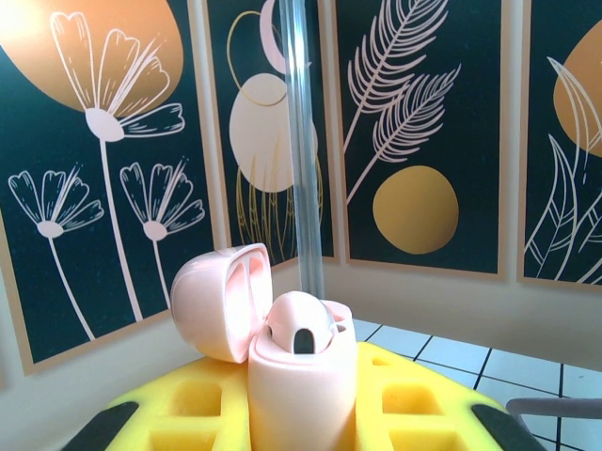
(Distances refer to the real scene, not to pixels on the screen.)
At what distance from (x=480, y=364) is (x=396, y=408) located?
61.1 cm

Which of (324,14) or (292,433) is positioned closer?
(292,433)

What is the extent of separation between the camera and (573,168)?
23.11 inches

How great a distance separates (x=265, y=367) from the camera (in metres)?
0.062

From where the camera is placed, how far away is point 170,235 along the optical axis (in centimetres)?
61.6

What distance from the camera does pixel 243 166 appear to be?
0.742 metres

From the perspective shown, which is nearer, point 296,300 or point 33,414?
point 296,300

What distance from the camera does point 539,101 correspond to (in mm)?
596

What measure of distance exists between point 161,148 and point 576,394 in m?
0.701

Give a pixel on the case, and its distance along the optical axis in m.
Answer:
[301,390], 0.060 m

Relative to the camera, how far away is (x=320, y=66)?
0.815 m

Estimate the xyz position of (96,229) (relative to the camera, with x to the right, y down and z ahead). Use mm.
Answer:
(-284, 3, 518)

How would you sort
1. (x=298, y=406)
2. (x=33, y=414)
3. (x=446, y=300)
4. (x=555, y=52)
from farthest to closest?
1. (x=446, y=300)
2. (x=555, y=52)
3. (x=33, y=414)
4. (x=298, y=406)

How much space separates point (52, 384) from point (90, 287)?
131 mm

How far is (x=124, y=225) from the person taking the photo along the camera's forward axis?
1.810 ft

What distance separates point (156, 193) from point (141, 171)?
0.041 metres

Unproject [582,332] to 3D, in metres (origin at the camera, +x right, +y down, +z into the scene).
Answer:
(0.474, 0.175, 0.615)

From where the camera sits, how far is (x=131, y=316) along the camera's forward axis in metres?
0.566
